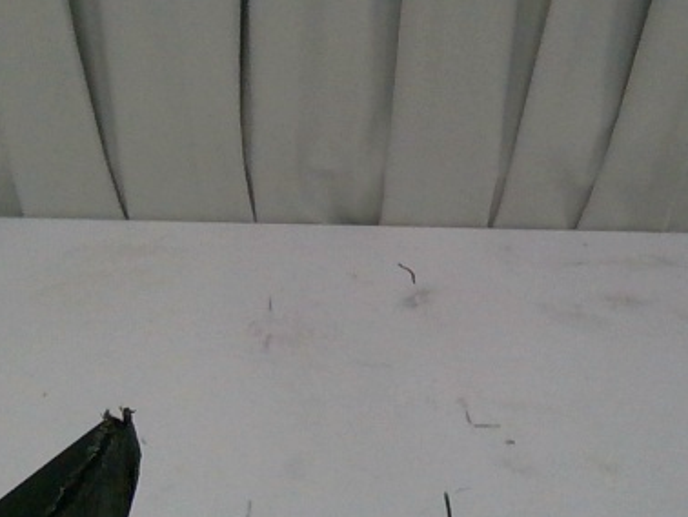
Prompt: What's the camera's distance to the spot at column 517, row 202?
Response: 69.1 centimetres or so.

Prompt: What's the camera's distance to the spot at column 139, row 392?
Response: 49.5 centimetres or so.

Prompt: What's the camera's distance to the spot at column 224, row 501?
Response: 41.4 centimetres or so.

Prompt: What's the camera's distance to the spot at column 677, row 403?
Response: 49.8 centimetres or so.

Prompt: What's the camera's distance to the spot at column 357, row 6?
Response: 57.2 centimetres or so.

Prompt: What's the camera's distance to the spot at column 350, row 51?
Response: 59.6 centimetres or so.

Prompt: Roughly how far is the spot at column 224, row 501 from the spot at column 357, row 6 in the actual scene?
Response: Estimated: 38.1 centimetres.

